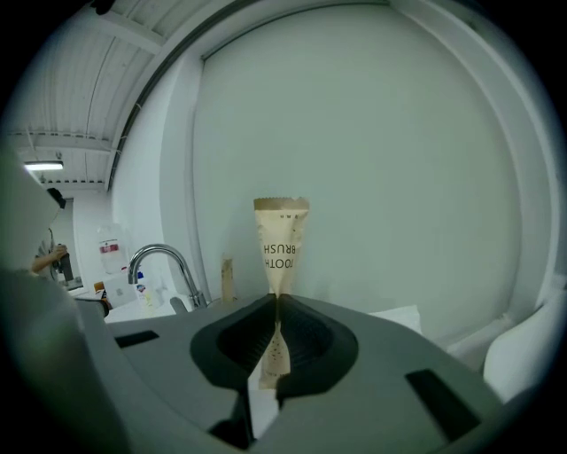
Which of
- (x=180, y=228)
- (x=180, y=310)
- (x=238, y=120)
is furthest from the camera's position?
(x=180, y=228)

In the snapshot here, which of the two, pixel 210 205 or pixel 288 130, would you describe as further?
pixel 210 205

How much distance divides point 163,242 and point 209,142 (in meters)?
0.487

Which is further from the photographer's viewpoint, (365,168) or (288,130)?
(288,130)

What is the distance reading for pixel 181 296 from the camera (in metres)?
0.431

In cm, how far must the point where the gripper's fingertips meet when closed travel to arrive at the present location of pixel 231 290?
23.5

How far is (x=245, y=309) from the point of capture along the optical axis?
84 millimetres

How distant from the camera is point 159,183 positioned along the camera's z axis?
43.6 centimetres

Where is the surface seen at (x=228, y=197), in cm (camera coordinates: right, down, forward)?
(-20.3, -11.9, 48.9)

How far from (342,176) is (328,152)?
83mm

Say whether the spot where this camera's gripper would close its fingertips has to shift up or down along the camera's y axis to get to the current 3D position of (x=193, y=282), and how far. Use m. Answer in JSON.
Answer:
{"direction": "down", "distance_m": 0.089}

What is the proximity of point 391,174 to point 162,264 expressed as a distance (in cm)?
89.9

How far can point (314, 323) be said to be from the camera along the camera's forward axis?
0.237ft

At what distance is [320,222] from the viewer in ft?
1.227

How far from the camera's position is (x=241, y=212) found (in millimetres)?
471

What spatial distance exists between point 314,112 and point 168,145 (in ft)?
2.145

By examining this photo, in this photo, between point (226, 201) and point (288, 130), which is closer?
point (288, 130)

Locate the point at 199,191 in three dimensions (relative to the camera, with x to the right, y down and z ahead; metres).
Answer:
(-0.374, -0.172, 0.552)

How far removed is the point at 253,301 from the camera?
0.096 meters

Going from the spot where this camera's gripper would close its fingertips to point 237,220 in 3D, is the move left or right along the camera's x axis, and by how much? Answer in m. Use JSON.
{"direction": "left", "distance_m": 0.152}

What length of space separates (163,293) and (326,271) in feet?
2.314

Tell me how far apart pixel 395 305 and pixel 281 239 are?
465 mm

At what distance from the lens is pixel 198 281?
0.558 meters

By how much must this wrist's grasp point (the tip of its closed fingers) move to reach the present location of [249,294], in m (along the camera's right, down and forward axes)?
(-0.116, 0.207, 0.379)

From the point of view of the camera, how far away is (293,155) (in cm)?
38.5

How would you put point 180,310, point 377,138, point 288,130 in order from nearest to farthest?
point 180,310 < point 377,138 < point 288,130

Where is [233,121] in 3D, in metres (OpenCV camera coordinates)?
(-0.201, -0.450, 0.462)
